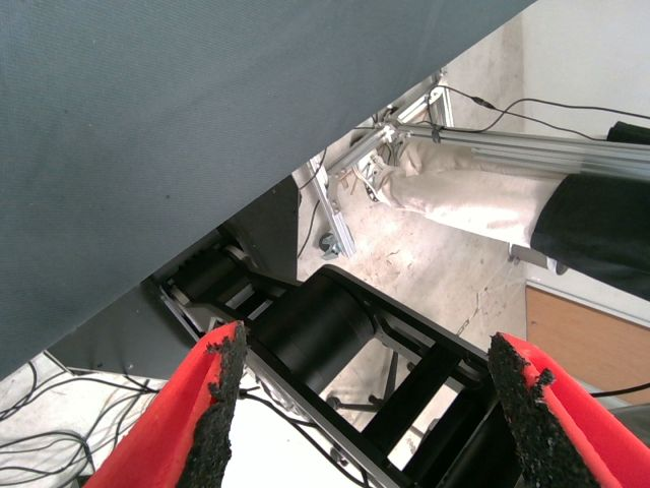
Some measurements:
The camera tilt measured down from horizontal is 46 deg.
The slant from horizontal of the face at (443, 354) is 88 deg.
